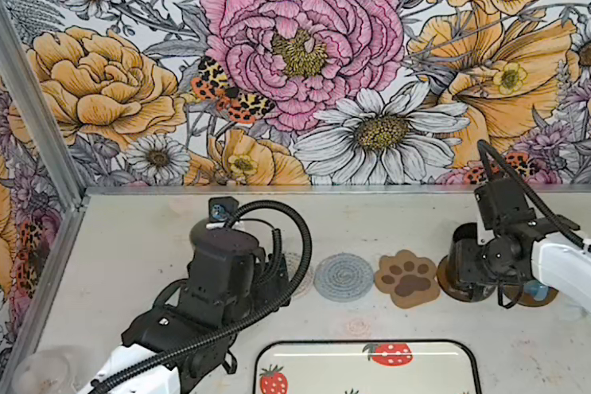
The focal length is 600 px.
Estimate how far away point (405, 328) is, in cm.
104.5
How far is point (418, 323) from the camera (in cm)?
104.9
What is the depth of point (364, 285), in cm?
109.0
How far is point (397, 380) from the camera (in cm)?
97.3
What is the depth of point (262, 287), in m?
0.735
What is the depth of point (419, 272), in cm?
110.7
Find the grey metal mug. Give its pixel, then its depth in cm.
(204, 235), 102.8 cm
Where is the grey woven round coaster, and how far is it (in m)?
(344, 276), 1.102 m
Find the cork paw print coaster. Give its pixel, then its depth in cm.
(411, 280), 109.8 cm
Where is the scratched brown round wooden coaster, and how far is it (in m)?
(443, 276), 1.085 m
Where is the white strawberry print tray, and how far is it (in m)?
(333, 384), 0.957 m
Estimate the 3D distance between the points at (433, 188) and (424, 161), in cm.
8.4
